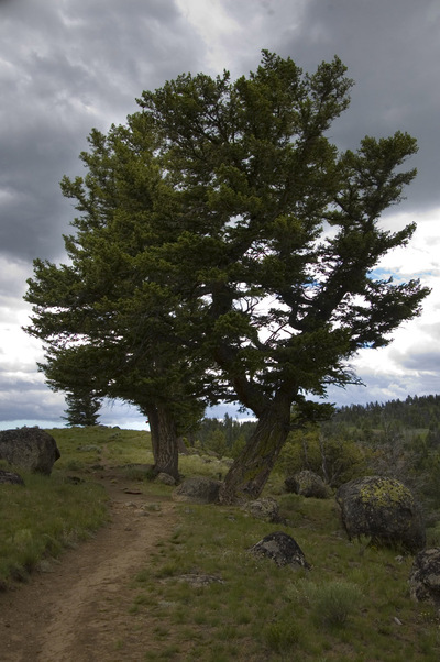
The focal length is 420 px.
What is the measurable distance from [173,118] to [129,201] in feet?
12.8

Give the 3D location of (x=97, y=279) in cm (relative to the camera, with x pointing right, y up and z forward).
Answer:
(-488, 204, 1658)

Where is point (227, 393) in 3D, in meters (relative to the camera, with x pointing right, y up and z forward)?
(0.33, -2.83, 18.98)

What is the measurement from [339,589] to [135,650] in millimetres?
3376

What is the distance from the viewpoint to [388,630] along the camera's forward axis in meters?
6.71

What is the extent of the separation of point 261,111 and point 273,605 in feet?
51.6

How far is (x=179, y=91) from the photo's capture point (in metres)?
17.2

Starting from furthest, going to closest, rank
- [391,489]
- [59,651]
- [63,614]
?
1. [391,489]
2. [63,614]
3. [59,651]

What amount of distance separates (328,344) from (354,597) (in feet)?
29.0

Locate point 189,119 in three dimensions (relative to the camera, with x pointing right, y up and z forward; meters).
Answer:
(-1.25, 8.74, 17.19)

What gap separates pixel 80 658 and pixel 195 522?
8.07 metres

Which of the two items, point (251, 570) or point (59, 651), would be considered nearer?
point (59, 651)

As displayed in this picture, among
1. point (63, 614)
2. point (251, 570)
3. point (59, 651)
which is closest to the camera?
point (59, 651)

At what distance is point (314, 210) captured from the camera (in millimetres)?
19078

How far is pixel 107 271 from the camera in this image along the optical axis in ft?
53.5

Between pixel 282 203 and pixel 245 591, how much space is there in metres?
14.2

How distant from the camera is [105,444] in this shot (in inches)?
1551

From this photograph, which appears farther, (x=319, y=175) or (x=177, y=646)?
(x=319, y=175)

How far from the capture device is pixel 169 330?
16.3 m

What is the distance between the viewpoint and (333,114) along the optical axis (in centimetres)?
1684

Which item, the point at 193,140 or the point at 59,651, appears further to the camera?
the point at 193,140

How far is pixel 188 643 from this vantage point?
5871 millimetres

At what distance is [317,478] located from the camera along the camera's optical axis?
24.4 meters
